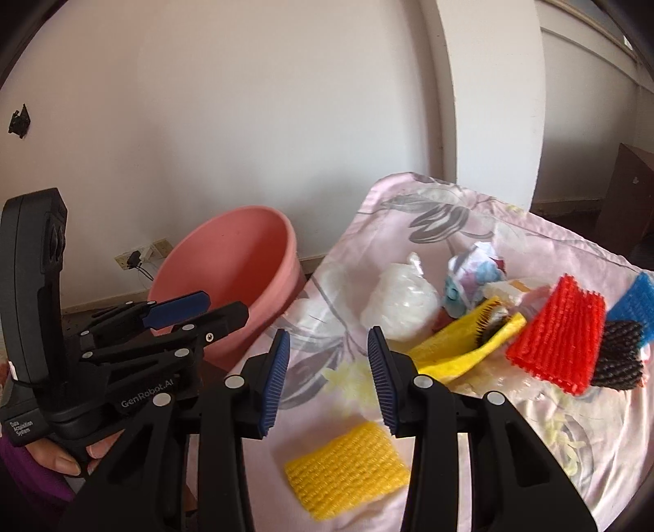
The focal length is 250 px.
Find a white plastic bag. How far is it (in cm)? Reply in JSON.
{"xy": [403, 303], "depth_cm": 17.2}
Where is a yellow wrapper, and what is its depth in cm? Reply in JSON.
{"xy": [462, 348], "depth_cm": 14.4}
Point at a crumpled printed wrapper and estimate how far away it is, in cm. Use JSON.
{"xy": [470, 278], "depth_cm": 19.2}
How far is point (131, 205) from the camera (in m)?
0.698
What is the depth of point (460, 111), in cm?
40.4
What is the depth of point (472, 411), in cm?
6.5
